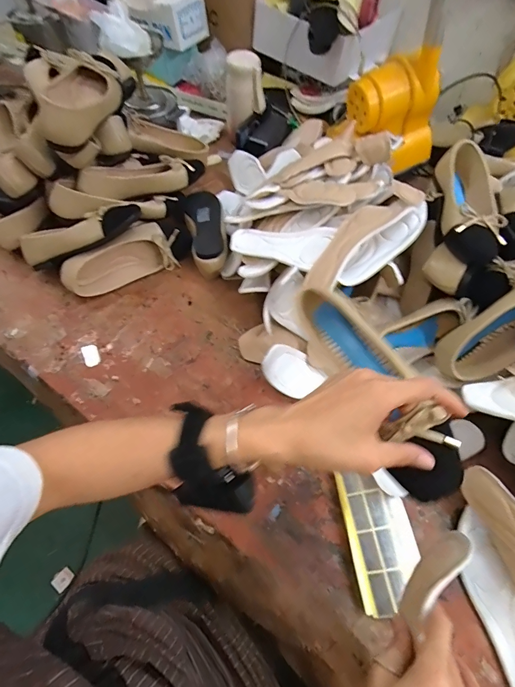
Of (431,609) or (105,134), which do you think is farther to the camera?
(105,134)

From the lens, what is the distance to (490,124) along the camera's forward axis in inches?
30.63

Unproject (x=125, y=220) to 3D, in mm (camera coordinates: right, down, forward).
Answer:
(-211, -196, 568)

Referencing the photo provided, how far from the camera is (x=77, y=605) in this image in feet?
1.342

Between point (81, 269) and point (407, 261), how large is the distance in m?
0.545

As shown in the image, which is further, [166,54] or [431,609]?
[166,54]

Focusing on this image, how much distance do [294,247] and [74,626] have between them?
0.536 metres

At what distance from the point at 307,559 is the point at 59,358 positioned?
0.456 meters

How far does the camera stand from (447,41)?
832 millimetres

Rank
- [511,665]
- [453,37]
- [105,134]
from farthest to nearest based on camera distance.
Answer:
1. [453,37]
2. [105,134]
3. [511,665]

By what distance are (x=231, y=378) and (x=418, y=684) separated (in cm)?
37.9

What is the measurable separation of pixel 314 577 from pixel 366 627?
2.80 inches

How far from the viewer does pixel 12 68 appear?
3.495 ft

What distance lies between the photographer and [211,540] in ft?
1.431

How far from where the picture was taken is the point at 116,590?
0.423 metres

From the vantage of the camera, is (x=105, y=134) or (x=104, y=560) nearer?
(x=104, y=560)

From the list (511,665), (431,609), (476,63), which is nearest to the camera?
(431,609)

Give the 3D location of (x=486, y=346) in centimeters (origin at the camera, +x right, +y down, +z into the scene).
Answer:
(31.9, 0.5, 49.4)

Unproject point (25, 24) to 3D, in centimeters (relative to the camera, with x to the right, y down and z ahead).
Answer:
(-66.8, -91.8, 102.1)

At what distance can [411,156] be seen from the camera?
0.787 m

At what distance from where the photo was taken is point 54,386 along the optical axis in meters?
0.534

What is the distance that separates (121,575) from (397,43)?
129.1cm

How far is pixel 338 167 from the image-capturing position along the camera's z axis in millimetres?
607
